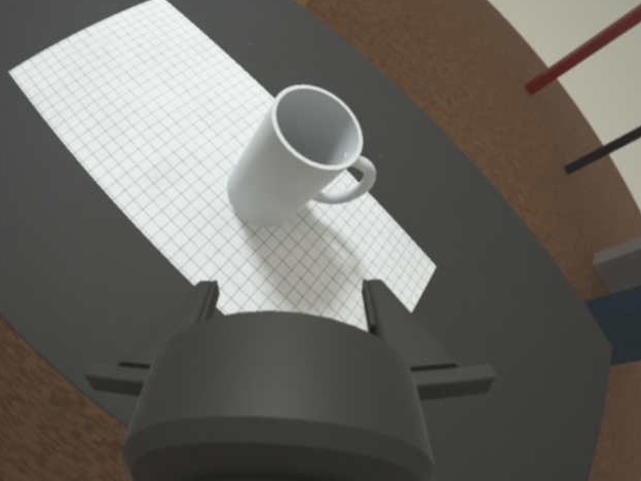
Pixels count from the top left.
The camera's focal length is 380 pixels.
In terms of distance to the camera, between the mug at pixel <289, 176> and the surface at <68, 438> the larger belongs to the surface at <68, 438>.
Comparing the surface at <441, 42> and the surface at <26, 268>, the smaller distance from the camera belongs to the surface at <26, 268>.
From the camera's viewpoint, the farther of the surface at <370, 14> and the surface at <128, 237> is the surface at <370, 14>.
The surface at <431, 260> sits 41.8cm from the camera.
